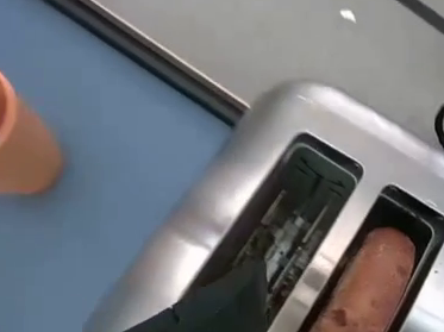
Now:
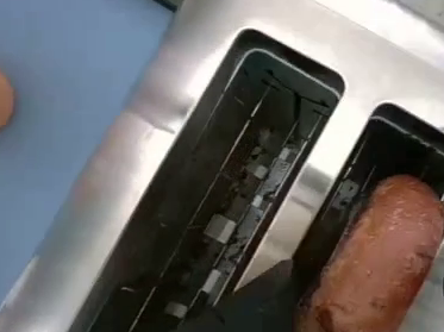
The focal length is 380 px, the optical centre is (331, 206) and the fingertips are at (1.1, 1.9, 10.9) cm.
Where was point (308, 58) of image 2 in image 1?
[340, 154]
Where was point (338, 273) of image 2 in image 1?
[346, 287]
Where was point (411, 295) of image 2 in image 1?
[397, 300]
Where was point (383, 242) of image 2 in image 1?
[375, 264]
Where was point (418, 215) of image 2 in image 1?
[396, 248]
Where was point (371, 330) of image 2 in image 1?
[372, 322]
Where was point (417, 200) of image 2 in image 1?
[395, 239]
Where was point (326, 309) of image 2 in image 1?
[341, 310]
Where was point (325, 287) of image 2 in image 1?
[338, 297]
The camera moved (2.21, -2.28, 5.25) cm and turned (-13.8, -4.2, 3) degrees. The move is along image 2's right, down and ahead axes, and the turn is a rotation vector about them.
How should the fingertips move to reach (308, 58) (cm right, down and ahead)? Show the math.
In image 1: (340, 154)
Lens distortion: small
Corrected for the turn = (340, 154) rotated by (13.8, 4.2, -3) degrees = (364, 54)
Disparity in x = 364 - 308 = 56 px
Pixels from centre = 364 - 331 = 33 px
Depth = (focal length * move right - pixels from centre * move ahead) / disparity = (380 * 2.21 - 33 * 5.25) / 56 = (839.8 - 173.25) / 56 = 666.55 / 56 = 11.9 cm
Right of the camera = (x - centre x) * depth / focal length = (308 - 331) * 11.9 / 380 = -0.7 cm
Down from the camera = (y - centre y) * depth / focal length = (58 - 206) * 11.9 / 380 = -4.6 cm
Offset = (right, down, depth) - fingertips = (-0.7, -4.6, 11.9) - (1.1, 1.9, 10.9) = (-1.8, -6.5, 1.0) cm
Between the fingers? no
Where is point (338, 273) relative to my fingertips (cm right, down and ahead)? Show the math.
In image 1: (346, 287)
Lens distortion: small
Corrected for the turn = (346, 287) rotated by (13.8, 4.2, -3) degrees = (375, 193)
Disparity in y = 193 - 273 = -80 px
Pixels from centre = 193 - 206 = -13 px
Depth = (focal length * move down - pixels from centre * move ahead) / disparity = (380 * (-2.28) - (-13) * 5.25) / (-80) = (-866.4 - (-68.25)) / (-80) = -798.15 / (-80) = 10.0 cm
Right of the camera = (x - centre x) * depth / focal length = (338 - 331) * 10.0 / 380 = 0.2 cm
Down from the camera = (y - centre y) * depth / focal length = (273 - 206) * 10.0 / 380 = 1.8 cm
Offset = (right, down, depth) - fingertips = (0.2, 1.8, 10.0) - (1.1, 1.9, 10.9) = (-0.9, -0.1, -0.9) cm
Between the fingers? yes
